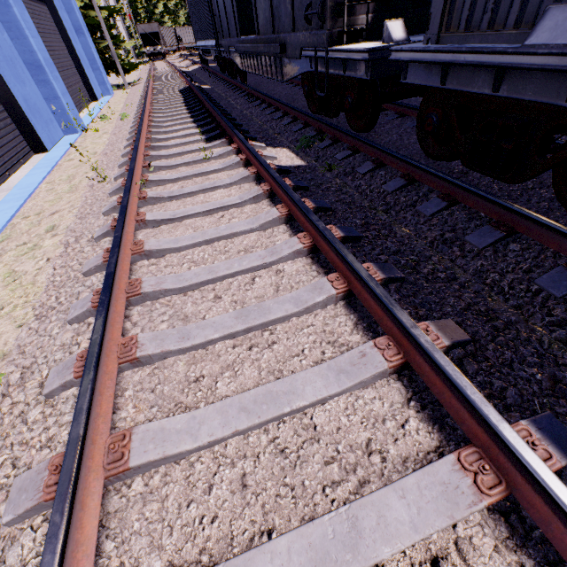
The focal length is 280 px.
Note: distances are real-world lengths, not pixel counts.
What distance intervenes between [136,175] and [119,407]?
14.1ft

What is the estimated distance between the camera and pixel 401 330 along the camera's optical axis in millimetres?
1970

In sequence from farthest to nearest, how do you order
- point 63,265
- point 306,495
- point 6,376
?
point 63,265, point 6,376, point 306,495

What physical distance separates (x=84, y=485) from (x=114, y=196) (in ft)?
15.2

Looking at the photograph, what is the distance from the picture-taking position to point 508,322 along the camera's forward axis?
2.29m

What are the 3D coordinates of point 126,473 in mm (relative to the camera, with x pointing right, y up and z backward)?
(-886, -1071, -1598)

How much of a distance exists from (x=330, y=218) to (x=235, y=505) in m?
3.02

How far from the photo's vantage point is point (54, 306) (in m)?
2.95

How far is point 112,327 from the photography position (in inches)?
90.4

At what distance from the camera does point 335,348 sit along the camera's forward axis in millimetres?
2176

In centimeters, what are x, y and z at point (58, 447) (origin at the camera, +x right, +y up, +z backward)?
(-142, -104, -179)

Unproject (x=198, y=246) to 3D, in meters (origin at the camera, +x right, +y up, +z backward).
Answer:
(-1.03, 0.44, -3.41)

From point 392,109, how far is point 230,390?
25.4 feet

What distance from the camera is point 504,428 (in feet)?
4.49

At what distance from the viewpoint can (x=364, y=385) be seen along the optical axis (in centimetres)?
191

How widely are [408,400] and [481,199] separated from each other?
266 centimetres

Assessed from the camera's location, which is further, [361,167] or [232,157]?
[232,157]

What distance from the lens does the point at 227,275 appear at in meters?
2.87

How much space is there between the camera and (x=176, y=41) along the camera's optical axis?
60781mm

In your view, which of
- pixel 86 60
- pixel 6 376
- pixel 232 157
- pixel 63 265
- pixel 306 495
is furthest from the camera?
pixel 86 60

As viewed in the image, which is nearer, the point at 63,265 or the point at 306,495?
the point at 306,495

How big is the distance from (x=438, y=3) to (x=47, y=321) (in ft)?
17.4

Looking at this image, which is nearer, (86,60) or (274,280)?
(274,280)
